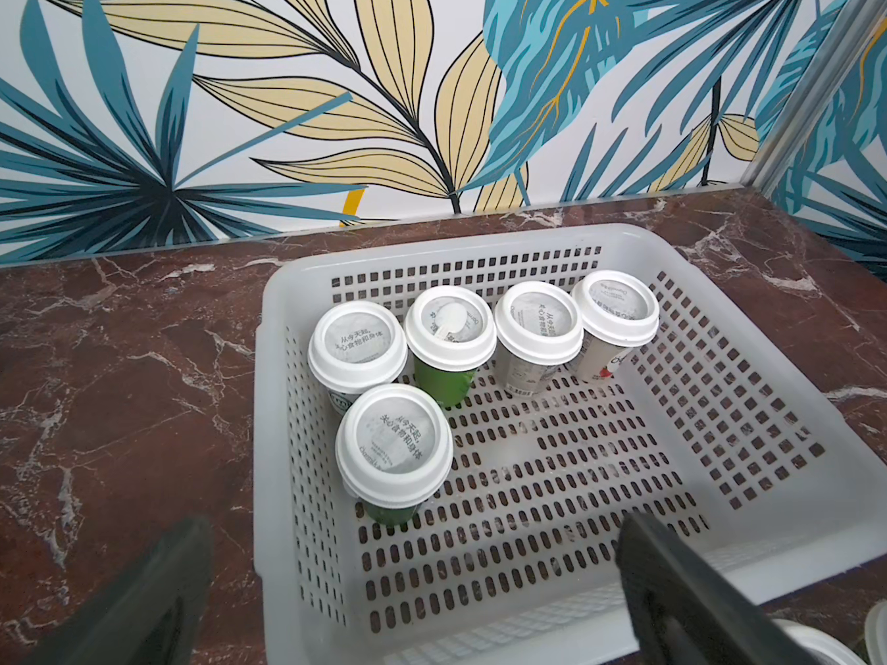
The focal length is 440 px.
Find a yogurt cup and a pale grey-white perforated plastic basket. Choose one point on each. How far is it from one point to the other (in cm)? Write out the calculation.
Yogurt cup: at (394, 441), depth ≈ 27.5 cm
Pale grey-white perforated plastic basket: at (710, 441), depth ≈ 34.6 cm
Gap in the image plane ≈ 24.5 cm
Depth gap = 34.6 - 27.5 = 7.1 cm
Straight-line distance = √(gap in the image plane² + depth gap²) = √(24.5² + 7.1²) = 25.5 cm
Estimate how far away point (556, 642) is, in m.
0.189
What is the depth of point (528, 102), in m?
0.557
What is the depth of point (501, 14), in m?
0.483
